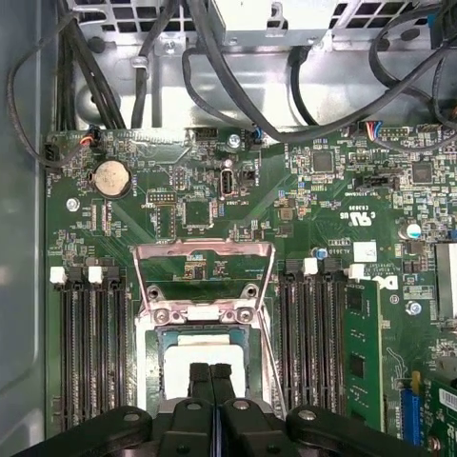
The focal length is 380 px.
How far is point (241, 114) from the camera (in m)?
0.23
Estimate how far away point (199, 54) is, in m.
0.24
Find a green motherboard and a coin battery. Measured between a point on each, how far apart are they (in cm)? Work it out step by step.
Green motherboard: pixel (201, 204), depth: about 21.9 cm
Coin battery: pixel (112, 177), depth: about 21.4 cm
Offset across the image: about 5.2 cm
Depth offset = 21.9 - 21.4 = 0.5 cm
Total distance = sqrt(offset across the image^2 + depth offset^2) = sqrt(5.2^2 + 0.5^2) = 5.2 cm
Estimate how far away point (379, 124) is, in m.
0.20
